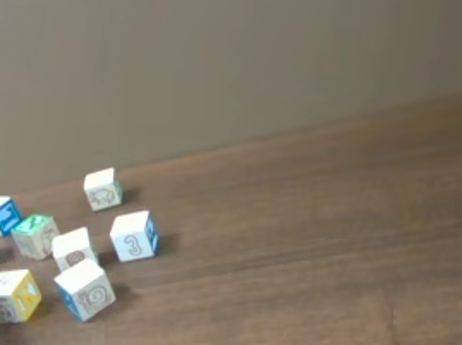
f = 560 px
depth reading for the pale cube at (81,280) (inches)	16.0
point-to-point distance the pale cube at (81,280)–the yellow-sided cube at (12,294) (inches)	2.3
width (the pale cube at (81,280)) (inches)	1.4
